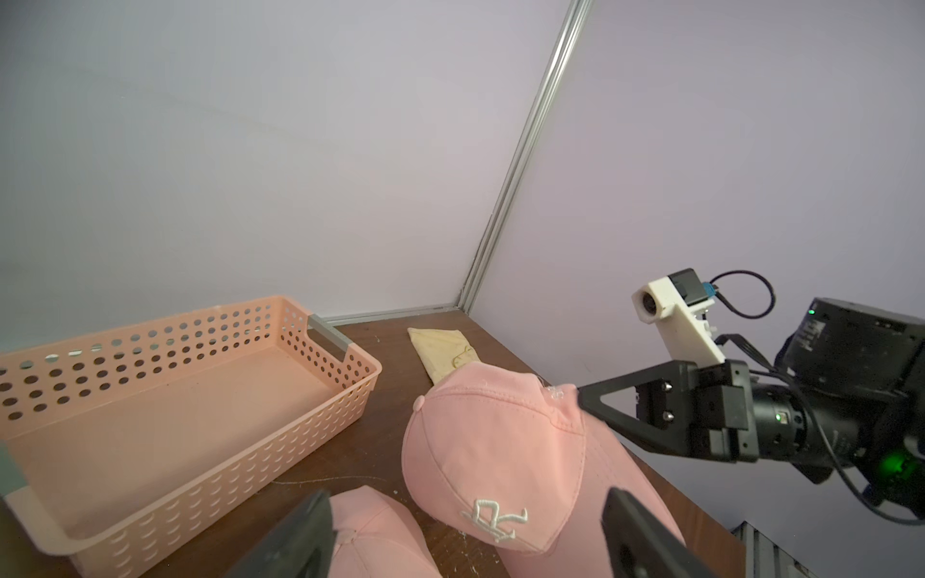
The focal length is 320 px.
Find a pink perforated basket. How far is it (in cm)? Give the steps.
Location: (155, 418)
Edge pixels: (165, 318), (211, 523)
Size in pixels = sqrt((211 - 165)^2 + (523 - 318)^2) = 210 px
Real size: about 22.2 cm
Distance from the camera = focal length * real size / size in pixels = 320 * 22.2 / 210 = 33.8 cm
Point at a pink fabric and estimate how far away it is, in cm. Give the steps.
Location: (502, 440)
Edge pixels: (466, 532), (606, 426)
Size in pixels = sqrt((606 - 466)^2 + (532 - 426)^2) = 176 px
Real size: about 12.6 cm
Distance from the camera = focal length * real size / size in pixels = 320 * 12.6 / 176 = 22.9 cm
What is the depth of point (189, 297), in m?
0.458
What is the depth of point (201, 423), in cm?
36.7
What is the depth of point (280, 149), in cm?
44.0
